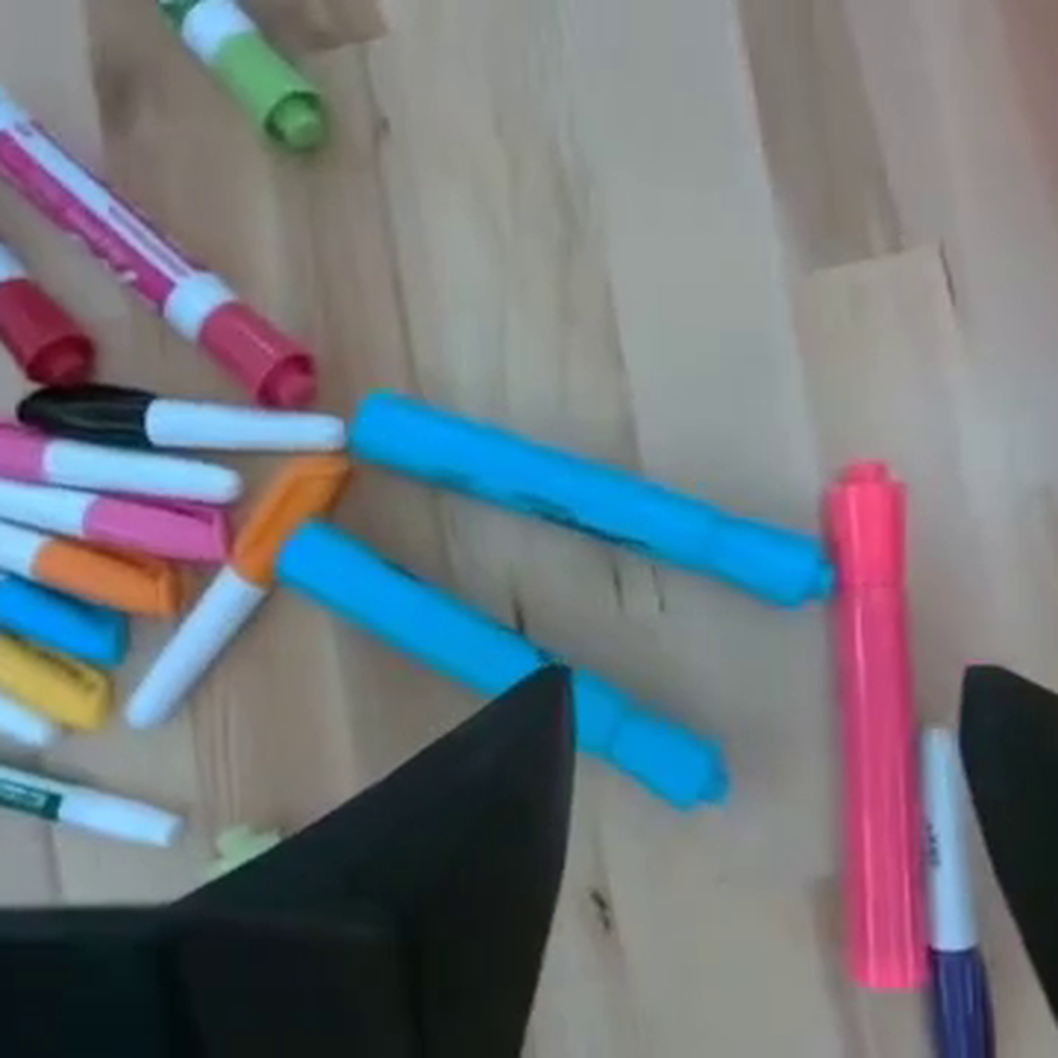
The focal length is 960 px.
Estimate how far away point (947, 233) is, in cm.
23.4
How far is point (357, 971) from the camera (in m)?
0.052
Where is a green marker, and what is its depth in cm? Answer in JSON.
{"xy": [265, 83], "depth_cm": 23.6}
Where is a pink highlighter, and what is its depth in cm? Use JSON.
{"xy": [886, 891], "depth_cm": 21.8}
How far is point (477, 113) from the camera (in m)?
0.247
